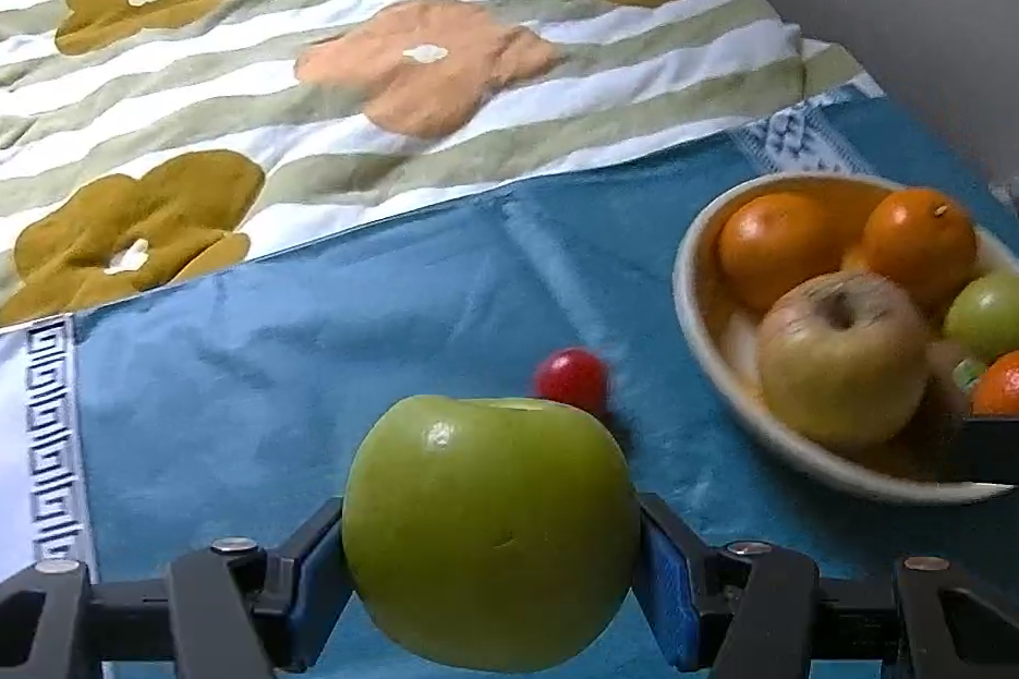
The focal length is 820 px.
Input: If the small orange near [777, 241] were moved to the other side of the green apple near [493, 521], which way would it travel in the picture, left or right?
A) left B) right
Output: A)
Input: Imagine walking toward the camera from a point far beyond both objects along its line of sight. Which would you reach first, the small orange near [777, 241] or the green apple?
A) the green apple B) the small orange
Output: B)
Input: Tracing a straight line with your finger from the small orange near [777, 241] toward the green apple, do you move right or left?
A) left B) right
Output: A)
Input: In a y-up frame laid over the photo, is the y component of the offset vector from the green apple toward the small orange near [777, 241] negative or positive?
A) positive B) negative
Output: A)
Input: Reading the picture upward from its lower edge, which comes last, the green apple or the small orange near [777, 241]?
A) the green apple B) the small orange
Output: B)
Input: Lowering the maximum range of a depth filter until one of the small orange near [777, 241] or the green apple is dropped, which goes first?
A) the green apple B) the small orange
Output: B)
